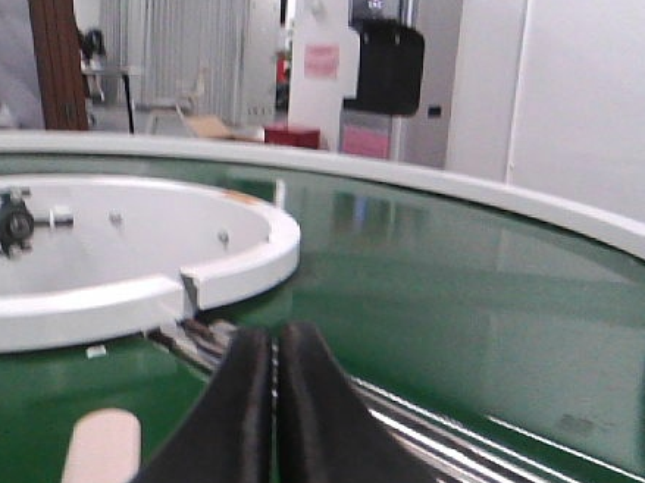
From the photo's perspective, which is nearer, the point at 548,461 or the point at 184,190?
the point at 548,461

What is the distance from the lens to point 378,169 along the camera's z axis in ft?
5.092

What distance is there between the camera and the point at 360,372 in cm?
63.9

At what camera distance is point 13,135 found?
1.587 meters

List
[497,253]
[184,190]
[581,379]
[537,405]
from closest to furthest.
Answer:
1. [537,405]
2. [581,379]
3. [497,253]
4. [184,190]

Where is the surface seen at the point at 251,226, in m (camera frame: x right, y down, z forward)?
(-0.097, -0.020, 1.002)

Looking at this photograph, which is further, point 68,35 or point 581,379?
point 68,35

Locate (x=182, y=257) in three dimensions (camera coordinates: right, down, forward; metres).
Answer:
(-0.215, 0.025, 1.113)

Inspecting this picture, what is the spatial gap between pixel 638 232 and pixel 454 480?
2.388 feet

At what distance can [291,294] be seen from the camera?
0.812 meters

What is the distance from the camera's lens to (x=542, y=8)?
11.121ft

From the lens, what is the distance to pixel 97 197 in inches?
44.40

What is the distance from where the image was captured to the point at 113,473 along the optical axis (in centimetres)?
36.6

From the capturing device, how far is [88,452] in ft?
1.251

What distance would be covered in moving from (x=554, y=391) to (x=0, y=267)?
2.670 ft

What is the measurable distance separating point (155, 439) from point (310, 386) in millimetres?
442

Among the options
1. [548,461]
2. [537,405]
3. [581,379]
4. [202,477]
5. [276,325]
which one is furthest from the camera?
[276,325]

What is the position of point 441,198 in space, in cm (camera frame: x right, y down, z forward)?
(22.5, -8.2, 139.5)

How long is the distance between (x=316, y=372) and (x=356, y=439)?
1.8 cm

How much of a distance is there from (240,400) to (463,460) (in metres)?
0.457

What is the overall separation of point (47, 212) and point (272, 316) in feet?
1.736

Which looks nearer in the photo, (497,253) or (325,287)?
(325,287)

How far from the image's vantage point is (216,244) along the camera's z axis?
1086 mm
